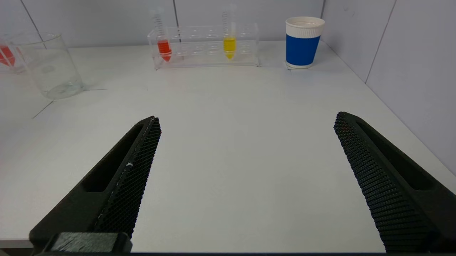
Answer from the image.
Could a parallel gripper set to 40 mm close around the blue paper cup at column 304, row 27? no
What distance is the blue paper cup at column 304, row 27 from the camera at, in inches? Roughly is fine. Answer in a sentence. The estimated depth of the blue paper cup at column 304, row 27 from the camera is 17 in.
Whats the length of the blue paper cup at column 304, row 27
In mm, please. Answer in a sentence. At full length, the blue paper cup at column 304, row 27 measures close to 107 mm.
